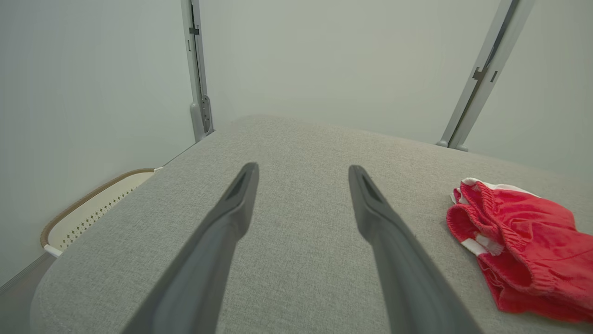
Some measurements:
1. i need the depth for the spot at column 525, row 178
around 39.5 cm
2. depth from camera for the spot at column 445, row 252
around 24.6 cm
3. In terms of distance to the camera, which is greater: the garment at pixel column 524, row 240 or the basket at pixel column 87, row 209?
the basket
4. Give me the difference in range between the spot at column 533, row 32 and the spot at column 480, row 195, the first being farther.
around 34.4 cm
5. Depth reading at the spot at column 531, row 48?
around 62.8 cm
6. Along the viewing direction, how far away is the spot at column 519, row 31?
around 61.9 cm
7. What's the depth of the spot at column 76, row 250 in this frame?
around 22.8 cm
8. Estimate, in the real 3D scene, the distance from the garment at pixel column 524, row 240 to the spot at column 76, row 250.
around 45.2 cm
